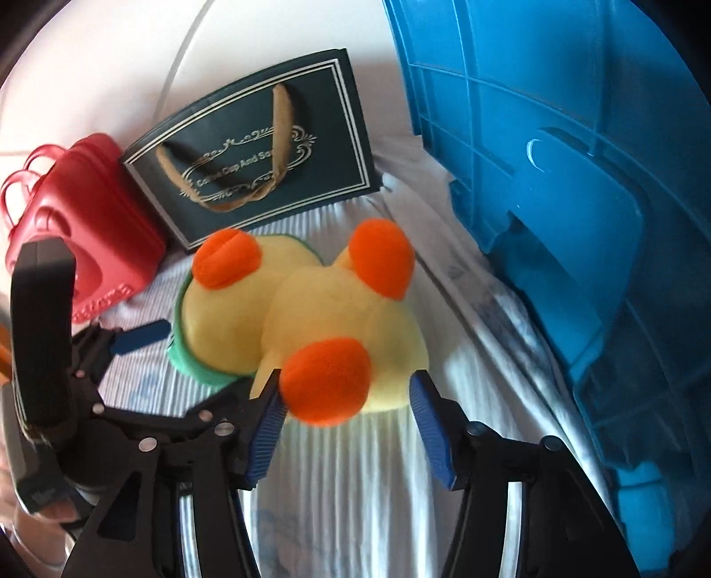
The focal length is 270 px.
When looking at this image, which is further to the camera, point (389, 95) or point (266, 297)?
point (389, 95)

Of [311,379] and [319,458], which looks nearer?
[311,379]

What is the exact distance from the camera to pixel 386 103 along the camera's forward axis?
0.34 meters

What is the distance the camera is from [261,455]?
0.239 ft

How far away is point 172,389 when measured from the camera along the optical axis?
20.3 cm

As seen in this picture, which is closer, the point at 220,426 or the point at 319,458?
the point at 220,426

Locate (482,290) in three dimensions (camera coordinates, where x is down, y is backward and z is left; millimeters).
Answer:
(-9, -173, -91)

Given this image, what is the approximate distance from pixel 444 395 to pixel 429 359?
0.084ft

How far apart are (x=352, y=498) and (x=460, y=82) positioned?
21.0 centimetres

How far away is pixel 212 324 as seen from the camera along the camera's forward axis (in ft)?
0.44

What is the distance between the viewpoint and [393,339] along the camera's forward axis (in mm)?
129

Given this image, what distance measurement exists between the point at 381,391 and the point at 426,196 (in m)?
0.20

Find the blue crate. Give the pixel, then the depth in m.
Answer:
(578,222), 0.055 m

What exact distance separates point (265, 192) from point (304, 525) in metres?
0.29

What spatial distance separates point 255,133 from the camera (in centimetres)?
21.7

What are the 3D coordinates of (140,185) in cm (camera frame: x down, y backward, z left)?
(-13.7, -22.8, 24.5)

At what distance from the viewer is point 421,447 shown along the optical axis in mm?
138

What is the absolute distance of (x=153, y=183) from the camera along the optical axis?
0.23 meters
